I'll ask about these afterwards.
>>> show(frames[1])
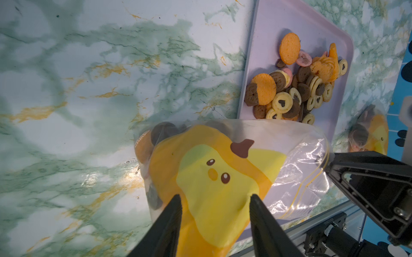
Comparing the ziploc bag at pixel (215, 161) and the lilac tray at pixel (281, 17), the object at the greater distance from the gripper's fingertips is the lilac tray.
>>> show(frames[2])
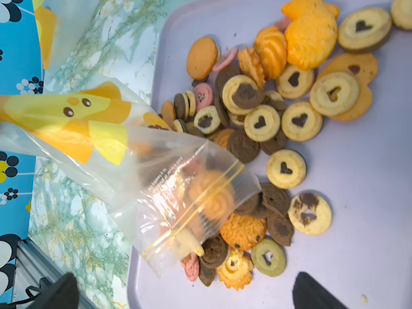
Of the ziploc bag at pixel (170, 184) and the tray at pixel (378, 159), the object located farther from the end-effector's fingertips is the tray.
